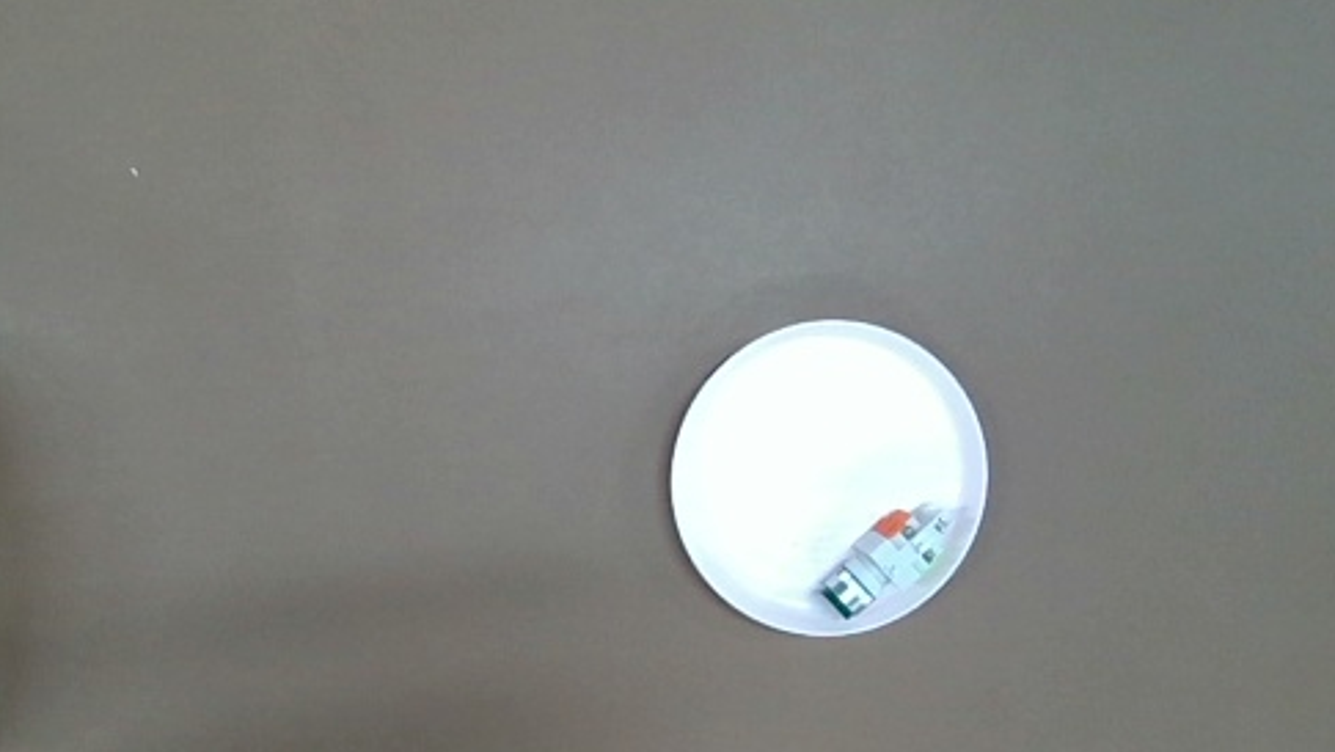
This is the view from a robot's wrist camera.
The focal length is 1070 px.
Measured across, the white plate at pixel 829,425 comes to 18 cm.
